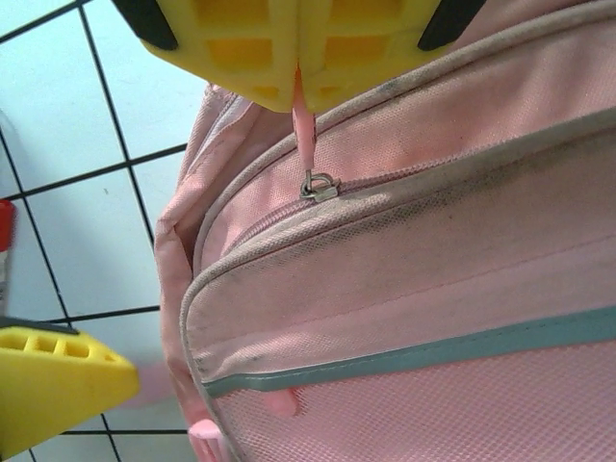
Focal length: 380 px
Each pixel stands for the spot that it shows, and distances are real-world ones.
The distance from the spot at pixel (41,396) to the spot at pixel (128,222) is 12.5 cm.
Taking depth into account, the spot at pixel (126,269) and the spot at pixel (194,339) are 13.5 cm apart.
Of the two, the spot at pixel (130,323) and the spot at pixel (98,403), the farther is the spot at pixel (130,323).
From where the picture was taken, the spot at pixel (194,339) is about 15.9 cm away.
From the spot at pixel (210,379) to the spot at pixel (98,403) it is 5.5 cm.
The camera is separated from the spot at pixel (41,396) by 15.7 cm.
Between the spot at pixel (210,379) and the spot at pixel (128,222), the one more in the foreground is the spot at pixel (210,379).
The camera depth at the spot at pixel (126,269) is 26.6 cm.
